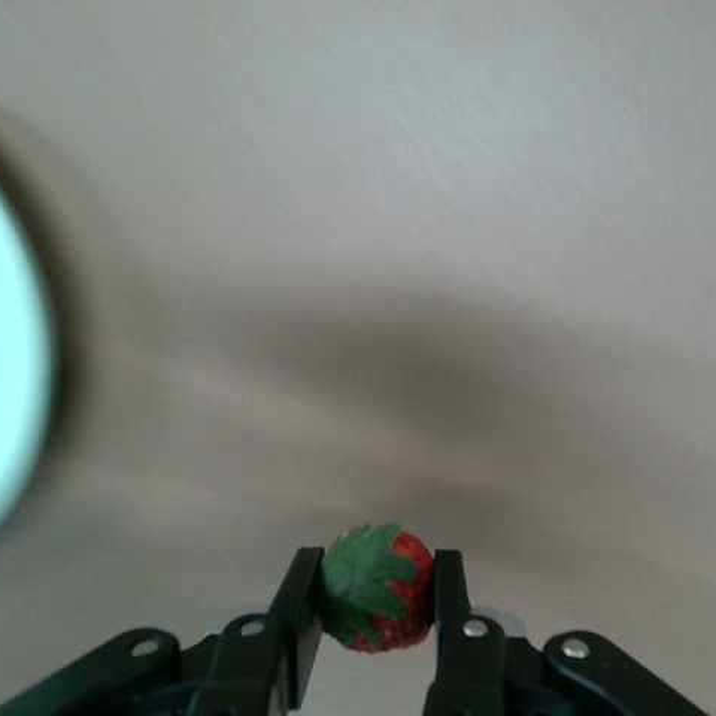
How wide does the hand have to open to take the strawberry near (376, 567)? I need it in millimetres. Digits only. 26
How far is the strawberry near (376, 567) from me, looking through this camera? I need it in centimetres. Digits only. 13.6
